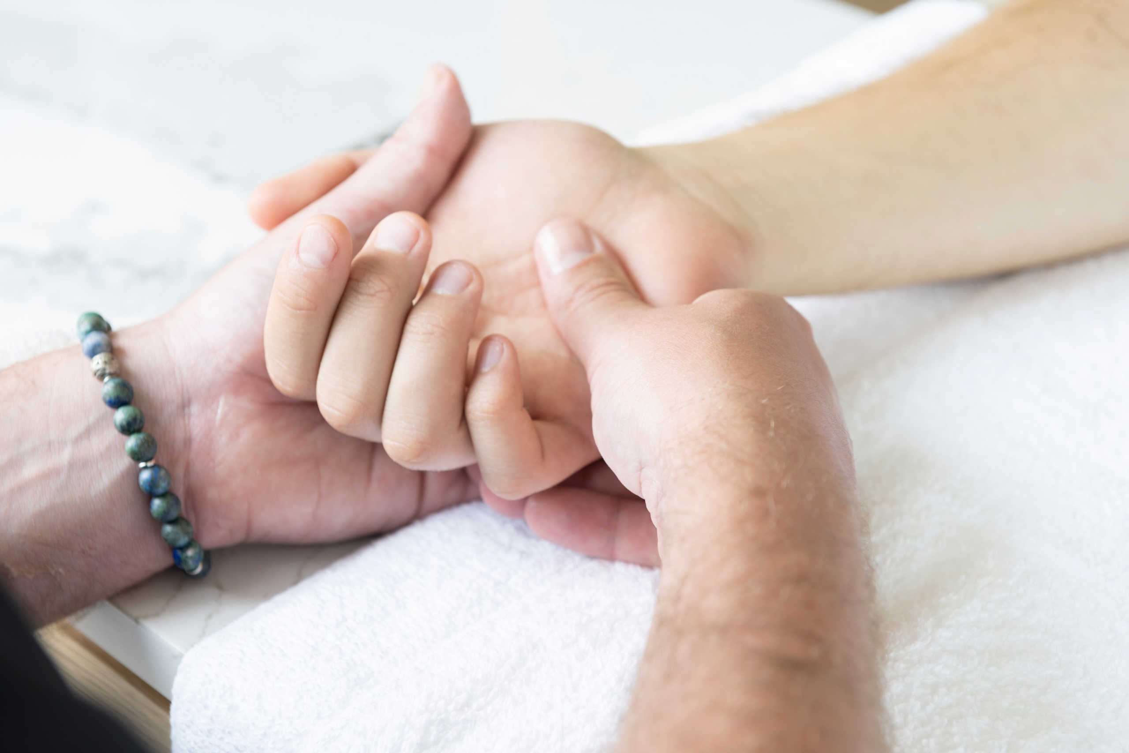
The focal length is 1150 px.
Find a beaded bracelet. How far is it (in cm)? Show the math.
Position in the image: (141, 447)
Opposite edges: (83, 314), (198, 576)
Size in the image = √((198 − 83)² + (576 − 314)²) = 286 px
Real size ≈ 6.8 cm
Distance from the camera = focal length × real size ÷ size in the image = 1150 × 6.8 ÷ 286 = 27.3 cm
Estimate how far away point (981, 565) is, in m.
0.27
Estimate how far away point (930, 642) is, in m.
0.25
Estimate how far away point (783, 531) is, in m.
0.21
